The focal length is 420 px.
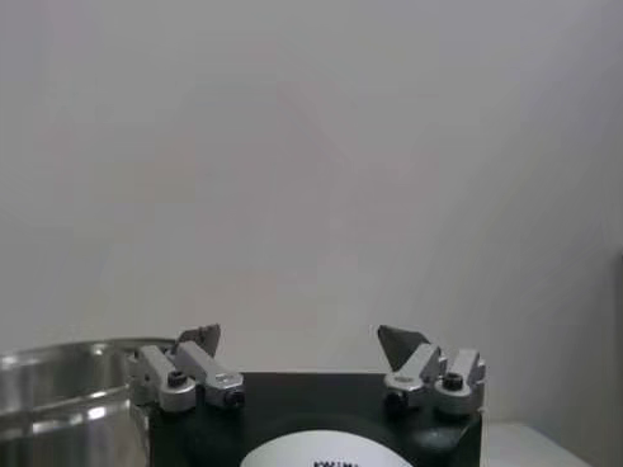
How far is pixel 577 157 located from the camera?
760 mm

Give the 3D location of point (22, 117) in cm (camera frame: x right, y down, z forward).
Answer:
(-47.1, -18.9, 63.8)

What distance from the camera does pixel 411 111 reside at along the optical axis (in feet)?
2.365

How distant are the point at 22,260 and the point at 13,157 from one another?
167 millimetres

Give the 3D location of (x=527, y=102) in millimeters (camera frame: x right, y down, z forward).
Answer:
(374, -228, 749)

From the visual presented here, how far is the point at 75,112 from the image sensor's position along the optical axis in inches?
25.58

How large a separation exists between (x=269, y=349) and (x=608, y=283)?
1.987ft

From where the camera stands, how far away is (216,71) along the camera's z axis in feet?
2.230

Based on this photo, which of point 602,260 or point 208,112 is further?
point 602,260

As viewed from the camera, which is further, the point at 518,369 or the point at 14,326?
the point at 518,369

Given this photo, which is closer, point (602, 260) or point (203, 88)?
point (203, 88)

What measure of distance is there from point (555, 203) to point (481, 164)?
0.149 meters

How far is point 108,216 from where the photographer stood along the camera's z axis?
65.3cm

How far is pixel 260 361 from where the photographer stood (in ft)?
2.243

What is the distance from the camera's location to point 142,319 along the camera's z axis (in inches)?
25.86

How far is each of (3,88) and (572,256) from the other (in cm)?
100.4

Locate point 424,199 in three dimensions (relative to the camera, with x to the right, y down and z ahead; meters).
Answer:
(0.190, -0.057, 0.724)

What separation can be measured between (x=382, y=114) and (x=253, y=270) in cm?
34.2

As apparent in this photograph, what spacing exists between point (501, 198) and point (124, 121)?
2.134 feet

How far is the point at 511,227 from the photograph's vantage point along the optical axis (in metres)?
0.743

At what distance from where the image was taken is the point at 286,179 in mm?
692
